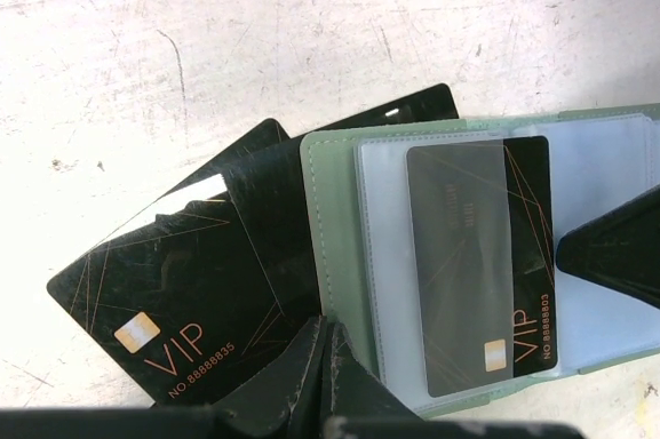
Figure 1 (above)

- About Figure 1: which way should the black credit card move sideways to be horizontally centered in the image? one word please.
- left
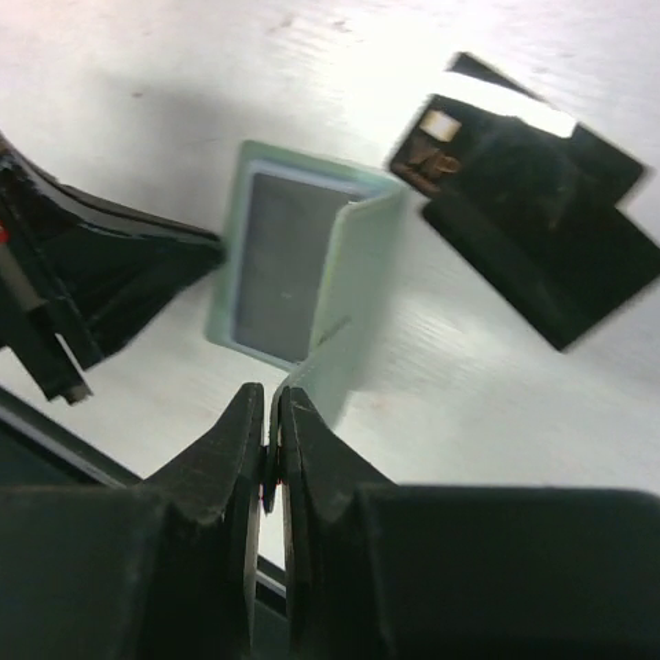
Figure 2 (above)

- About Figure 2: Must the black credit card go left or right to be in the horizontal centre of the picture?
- left
